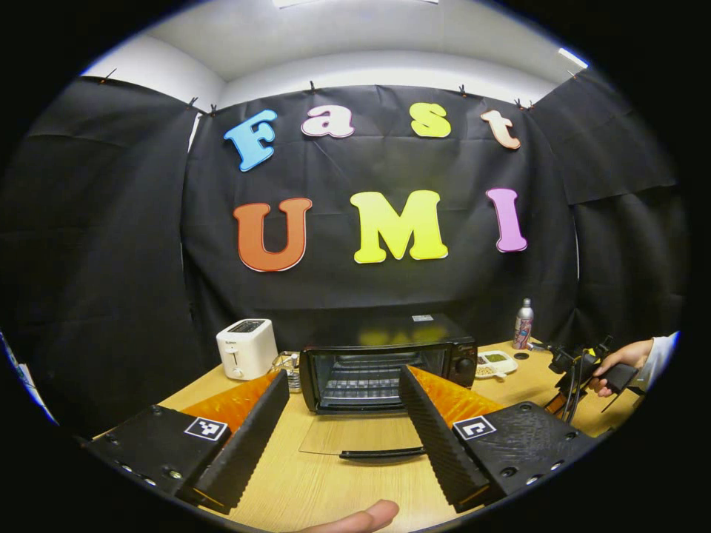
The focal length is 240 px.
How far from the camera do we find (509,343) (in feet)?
2.048

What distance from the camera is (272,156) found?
81.1 centimetres

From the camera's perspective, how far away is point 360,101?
82.7 centimetres

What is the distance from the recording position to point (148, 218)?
0.576 metres

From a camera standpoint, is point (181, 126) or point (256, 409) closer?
point (256, 409)

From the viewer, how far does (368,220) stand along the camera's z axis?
81.1 cm

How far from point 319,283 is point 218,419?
73.4cm

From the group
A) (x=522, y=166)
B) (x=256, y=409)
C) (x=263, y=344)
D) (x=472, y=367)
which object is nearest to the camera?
(x=256, y=409)

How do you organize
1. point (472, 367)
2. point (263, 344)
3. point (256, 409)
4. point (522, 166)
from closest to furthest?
1. point (256, 409)
2. point (472, 367)
3. point (263, 344)
4. point (522, 166)

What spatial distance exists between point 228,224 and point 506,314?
1.130 m

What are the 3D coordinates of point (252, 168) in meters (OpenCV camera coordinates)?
(-0.404, -0.449, 0.808)

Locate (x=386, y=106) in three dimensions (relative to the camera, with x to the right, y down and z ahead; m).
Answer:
(0.151, -0.821, 0.830)

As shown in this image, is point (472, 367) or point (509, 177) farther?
point (509, 177)

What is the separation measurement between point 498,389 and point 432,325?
0.248 m

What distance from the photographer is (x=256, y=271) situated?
2.622 feet

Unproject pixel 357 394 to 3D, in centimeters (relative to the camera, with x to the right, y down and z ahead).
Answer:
(0.6, 28.7, 40.4)

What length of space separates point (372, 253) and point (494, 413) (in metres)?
0.753

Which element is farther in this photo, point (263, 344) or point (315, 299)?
point (315, 299)

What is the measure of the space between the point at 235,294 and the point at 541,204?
1.326 m

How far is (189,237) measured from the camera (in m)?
0.763

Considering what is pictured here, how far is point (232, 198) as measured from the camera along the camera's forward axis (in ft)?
2.617

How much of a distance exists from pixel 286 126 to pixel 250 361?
0.994 m

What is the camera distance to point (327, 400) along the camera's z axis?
38.9cm
